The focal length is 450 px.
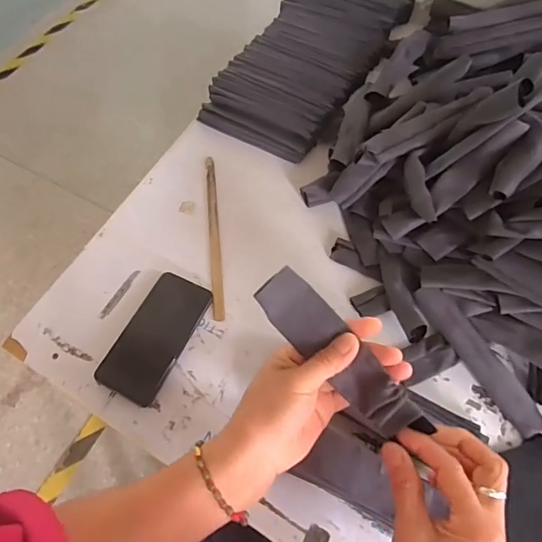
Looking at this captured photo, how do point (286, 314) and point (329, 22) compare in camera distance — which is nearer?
point (286, 314)

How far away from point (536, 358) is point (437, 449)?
0.236 m

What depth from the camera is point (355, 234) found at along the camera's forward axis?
642mm

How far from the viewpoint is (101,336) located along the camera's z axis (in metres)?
0.558

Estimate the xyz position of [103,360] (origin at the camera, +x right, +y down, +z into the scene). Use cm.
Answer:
(-20.7, 11.0, 53.7)

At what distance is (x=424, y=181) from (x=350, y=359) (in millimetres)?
299

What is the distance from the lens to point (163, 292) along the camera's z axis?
583 millimetres

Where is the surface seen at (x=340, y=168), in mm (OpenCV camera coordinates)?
(90, -139, 616)

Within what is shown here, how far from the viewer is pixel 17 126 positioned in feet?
5.740

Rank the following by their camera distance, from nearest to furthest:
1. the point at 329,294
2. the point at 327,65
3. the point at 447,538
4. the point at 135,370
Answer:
the point at 447,538
the point at 135,370
the point at 329,294
the point at 327,65

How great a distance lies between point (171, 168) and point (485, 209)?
433 millimetres

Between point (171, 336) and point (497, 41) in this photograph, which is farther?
point (497, 41)

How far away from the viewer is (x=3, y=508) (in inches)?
11.69

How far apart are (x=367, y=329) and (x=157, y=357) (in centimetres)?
28.5

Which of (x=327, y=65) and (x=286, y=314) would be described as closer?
(x=286, y=314)

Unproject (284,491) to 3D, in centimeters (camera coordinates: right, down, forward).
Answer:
(1.1, 23.6, 49.6)

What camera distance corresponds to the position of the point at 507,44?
712mm

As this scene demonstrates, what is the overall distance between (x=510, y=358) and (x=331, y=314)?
0.318 metres

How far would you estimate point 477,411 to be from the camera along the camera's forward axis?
0.547 metres

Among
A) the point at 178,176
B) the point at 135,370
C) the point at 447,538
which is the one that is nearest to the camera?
the point at 447,538

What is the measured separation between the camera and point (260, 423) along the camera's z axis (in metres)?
0.343

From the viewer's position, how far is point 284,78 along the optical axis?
70.7 cm

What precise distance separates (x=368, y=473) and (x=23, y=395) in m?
1.161
